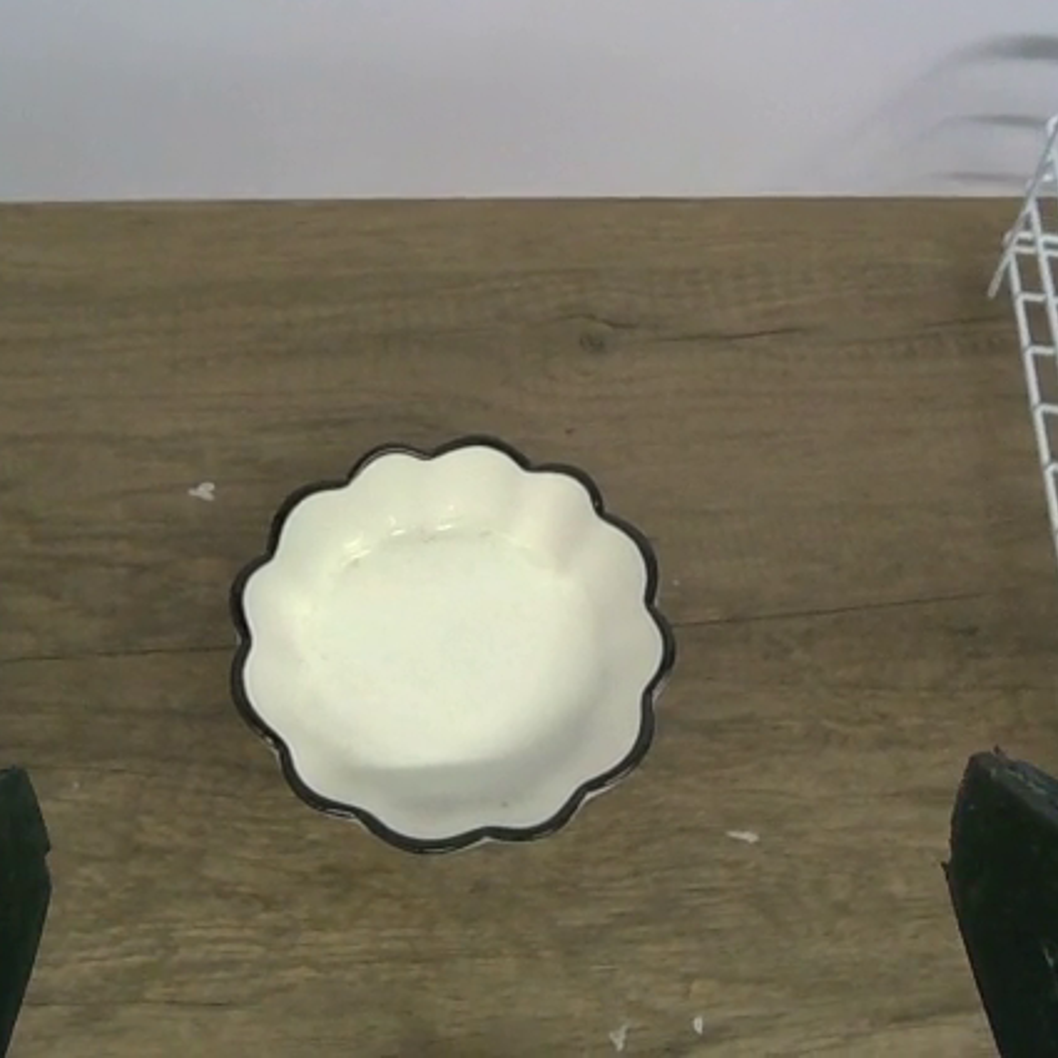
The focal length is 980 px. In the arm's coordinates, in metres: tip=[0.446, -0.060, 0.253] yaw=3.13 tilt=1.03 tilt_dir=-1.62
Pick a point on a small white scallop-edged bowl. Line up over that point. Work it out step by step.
Small white scallop-edged bowl: at (451, 673)
Going straight down, the gripper lands at: (453, 1026)
Gap right in the image: about -0.002 m
Gap up in the image: about 0.107 m
Image right, in the arm's axes = (cos(yaw), sin(yaw)) = (cos(3.13), sin(3.13)) = (-1.000, 0.012)
Image up, in the arm's axes = (-sin(yaw), cos(yaw)) = (-0.012, -1.000)
Move = gap right * image right + gap up * image up = -0.002 * (-1.000, 0.012) + 0.107 * (-0.012, -1.000) = (0.001, -0.107) m
Goal = tip + move = (0.446, -0.060) + (0.001, -0.107) = (0.447, -0.167) m
Length of the move = sqrt(0.001^2 + (-0.107)^2) = 0.107 m
Already lined up (within 0.02 m)? 0.107 >= 0.02, so no
